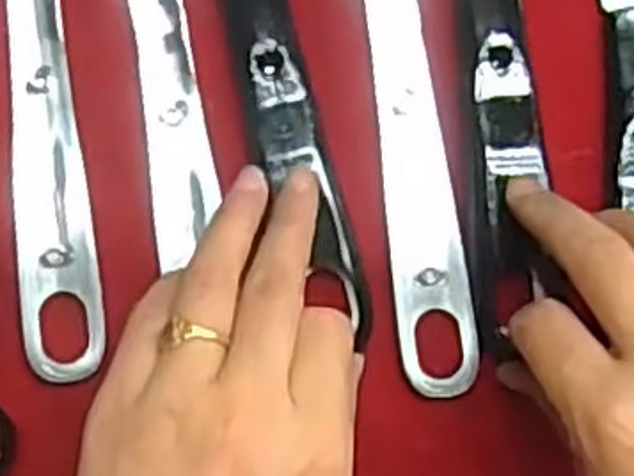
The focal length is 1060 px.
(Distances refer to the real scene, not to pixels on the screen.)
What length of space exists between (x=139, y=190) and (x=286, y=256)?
6.8cm

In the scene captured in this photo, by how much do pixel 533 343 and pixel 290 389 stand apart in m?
0.07

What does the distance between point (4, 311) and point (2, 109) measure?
0.07 meters

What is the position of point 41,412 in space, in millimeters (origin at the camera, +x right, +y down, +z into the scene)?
(-92, 58, 360)

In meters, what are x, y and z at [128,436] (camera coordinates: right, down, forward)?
(-0.052, 0.054, 0.295)

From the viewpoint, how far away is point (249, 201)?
1.107 ft

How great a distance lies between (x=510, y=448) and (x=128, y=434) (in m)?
0.14

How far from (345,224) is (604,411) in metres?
0.11

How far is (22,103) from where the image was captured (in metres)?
0.36

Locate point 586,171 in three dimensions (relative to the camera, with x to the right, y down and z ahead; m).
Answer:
(0.096, -0.024, 0.374)

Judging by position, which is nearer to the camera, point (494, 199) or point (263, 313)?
point (263, 313)

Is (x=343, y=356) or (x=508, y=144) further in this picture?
(x=508, y=144)

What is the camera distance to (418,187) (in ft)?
1.21

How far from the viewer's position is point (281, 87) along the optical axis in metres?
0.36

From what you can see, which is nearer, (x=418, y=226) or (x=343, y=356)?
(x=343, y=356)

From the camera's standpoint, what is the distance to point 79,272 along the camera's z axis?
360mm

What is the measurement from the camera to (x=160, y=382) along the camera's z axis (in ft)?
0.98

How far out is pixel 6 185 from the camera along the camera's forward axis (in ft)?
1.18

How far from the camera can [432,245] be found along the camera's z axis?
14.42 inches

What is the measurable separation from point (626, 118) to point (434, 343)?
4.10 inches

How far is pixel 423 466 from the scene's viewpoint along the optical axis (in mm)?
368
